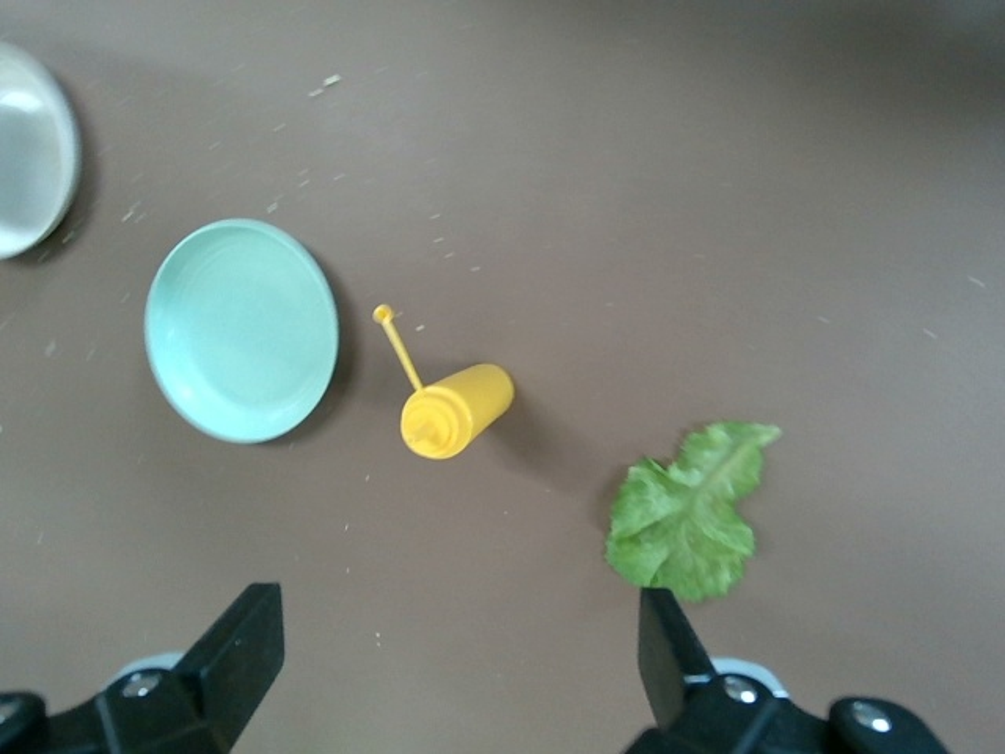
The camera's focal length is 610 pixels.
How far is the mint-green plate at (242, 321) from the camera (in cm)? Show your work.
True span ≈ 20.0 cm
Edge pixels: (241, 220), (241, 442)
Apparent span = 442 - 220 = 222 px
Depth = focal length × true span / apparent span = 610 × 20.0 / 222 = 55.0 cm
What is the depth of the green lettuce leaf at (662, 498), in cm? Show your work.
True span ≈ 9.1 cm
Edge pixels: (620, 489), (738, 515)
Apparent span = √((738 - 620)² + (515 - 489)²) = 121 px
Depth = focal length × true span / apparent span = 610 × 9.1 / 121 = 45.9 cm
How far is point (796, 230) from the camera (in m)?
0.450
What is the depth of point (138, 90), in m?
0.572
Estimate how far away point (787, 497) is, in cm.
47.3
